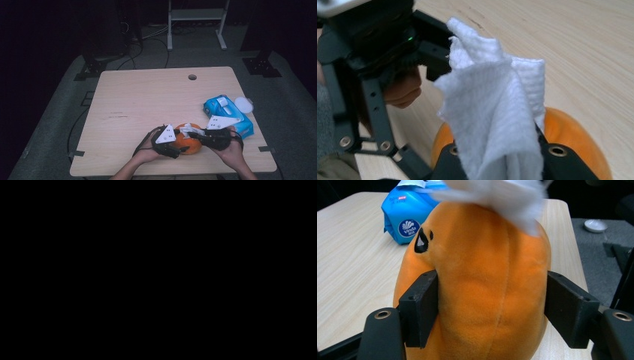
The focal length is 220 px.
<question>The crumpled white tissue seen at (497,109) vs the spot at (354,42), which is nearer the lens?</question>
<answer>The crumpled white tissue seen at (497,109)</answer>
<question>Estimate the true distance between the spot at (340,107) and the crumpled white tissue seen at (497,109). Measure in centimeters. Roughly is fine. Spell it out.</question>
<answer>Eleven centimetres</answer>
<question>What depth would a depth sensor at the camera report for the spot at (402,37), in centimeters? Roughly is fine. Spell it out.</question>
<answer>Fifteen centimetres</answer>
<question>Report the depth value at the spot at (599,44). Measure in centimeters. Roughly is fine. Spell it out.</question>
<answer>Thirty-six centimetres</answer>
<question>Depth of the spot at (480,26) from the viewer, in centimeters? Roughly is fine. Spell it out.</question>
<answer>Forty-two centimetres</answer>
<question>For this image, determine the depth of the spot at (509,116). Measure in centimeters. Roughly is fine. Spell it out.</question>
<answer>Six centimetres</answer>
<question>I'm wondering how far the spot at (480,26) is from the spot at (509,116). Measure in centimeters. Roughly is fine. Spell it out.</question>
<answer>Thirty-eight centimetres</answer>
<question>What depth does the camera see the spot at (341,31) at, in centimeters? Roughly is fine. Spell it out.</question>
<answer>Thirteen centimetres</answer>
